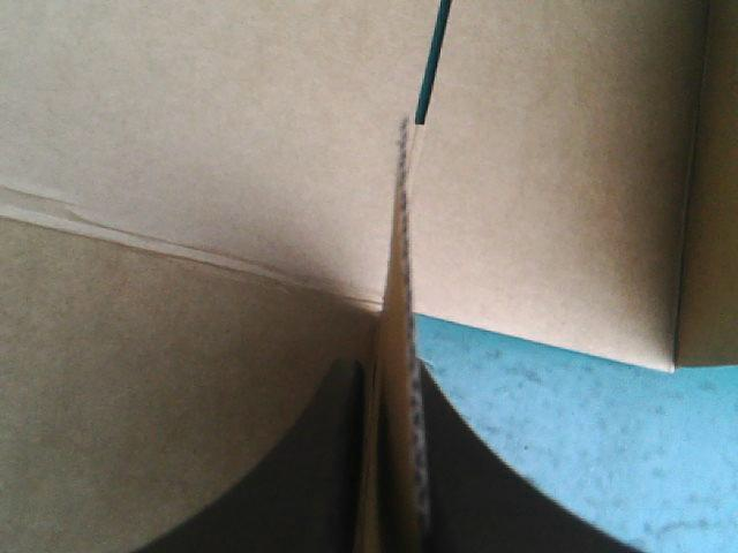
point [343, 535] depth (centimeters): 6.7
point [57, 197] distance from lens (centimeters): 14.5
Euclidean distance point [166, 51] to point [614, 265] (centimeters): 15.4
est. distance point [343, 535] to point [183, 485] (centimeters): 9.3
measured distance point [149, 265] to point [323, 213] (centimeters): 4.9
